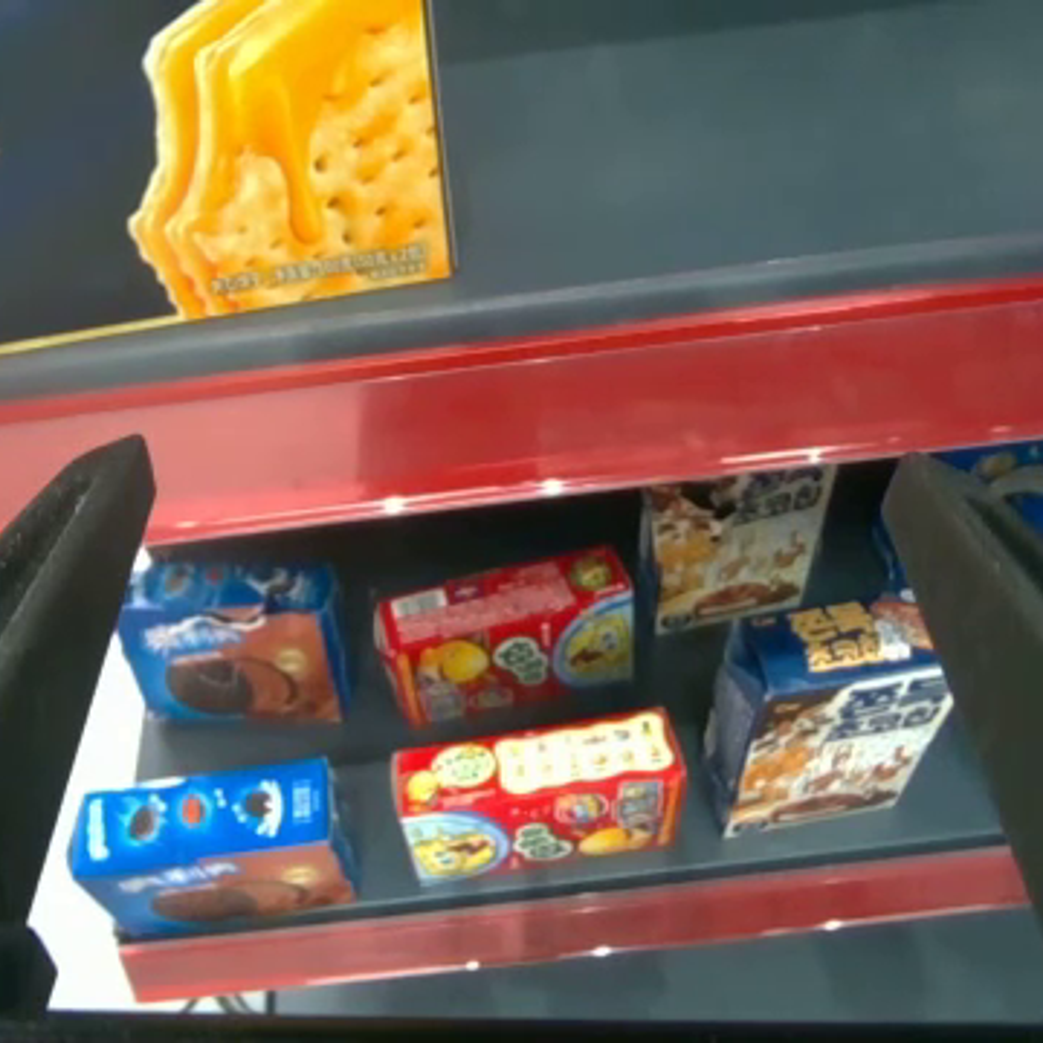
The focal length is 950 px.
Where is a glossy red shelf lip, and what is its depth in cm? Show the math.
Pixel: (928, 366)
Opposite edges: (439, 347), (458, 506)
Size in pixels = sqrt((458 - 439)**2 + (506 - 347)**2) = 160 px
Actual size ~ 4.0 cm
Depth = focal length * actual size / size in pixels = 950 * 4.0 / 160 = 23.8 cm
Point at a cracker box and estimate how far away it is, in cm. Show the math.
Pixel: (531, 798)
Opposite edges: (401, 820), (681, 774)
Size in pixels = sqrt((681 - 401)**2 + (820 - 774)**2) = 284 px
Actual size ~ 14.0 cm
Depth = focal length * actual size / size in pixels = 950 * 14.0 / 284 = 46.8 cm
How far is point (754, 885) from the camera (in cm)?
50.7
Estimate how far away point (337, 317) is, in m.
0.228
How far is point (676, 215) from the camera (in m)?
0.244
